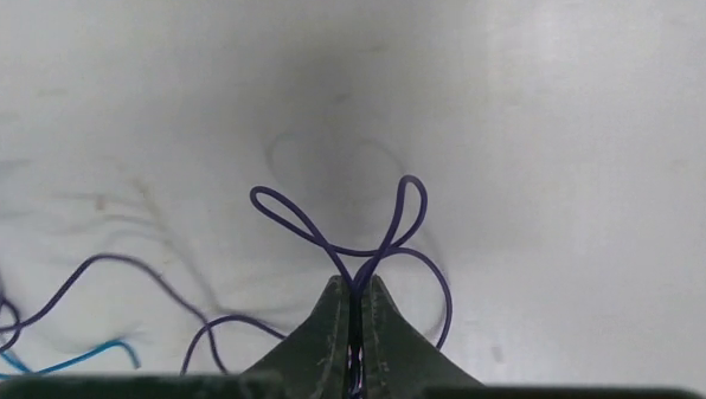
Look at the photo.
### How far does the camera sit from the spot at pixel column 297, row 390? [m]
About 0.068 m.

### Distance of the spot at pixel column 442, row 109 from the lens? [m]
I'd estimate 0.147 m.

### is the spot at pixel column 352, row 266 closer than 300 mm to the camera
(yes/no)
Yes.

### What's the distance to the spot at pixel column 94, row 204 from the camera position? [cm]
It's about 16.6 cm away.

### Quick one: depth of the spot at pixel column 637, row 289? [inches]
It's 6.5 in away.

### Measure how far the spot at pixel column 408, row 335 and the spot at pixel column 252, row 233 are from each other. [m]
Around 0.084 m.

